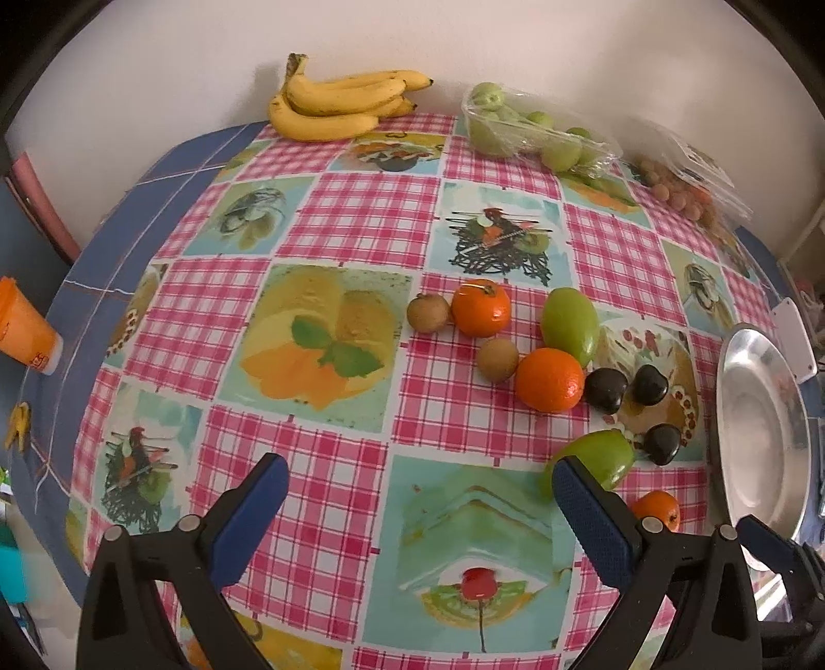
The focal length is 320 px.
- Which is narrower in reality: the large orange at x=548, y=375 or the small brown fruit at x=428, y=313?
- The small brown fruit.
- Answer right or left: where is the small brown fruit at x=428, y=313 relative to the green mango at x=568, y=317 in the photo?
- Left.
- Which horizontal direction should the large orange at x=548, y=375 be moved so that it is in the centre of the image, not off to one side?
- Left.
